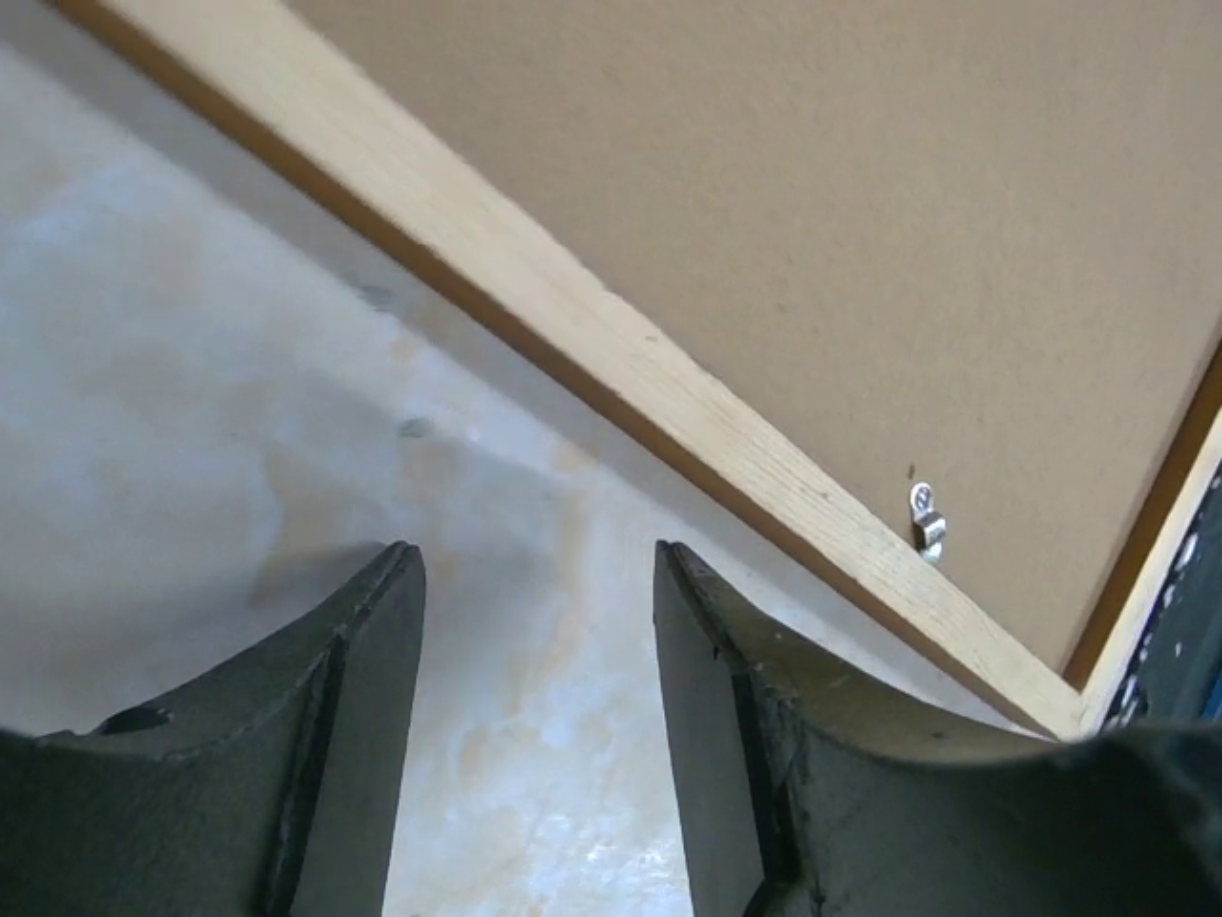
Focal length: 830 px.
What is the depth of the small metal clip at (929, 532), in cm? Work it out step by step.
True span: about 2.2 cm
Endpoints: (924, 481), (933, 563)
Apparent span = sqrt((933 - 924)^2 + (563 - 481)^2) = 82 px
Distance = focal length * true span / apparent span = 830 * 2.2 / 82 = 22.3 cm
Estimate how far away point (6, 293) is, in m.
0.12
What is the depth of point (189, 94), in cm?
11.6
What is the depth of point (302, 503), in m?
0.14
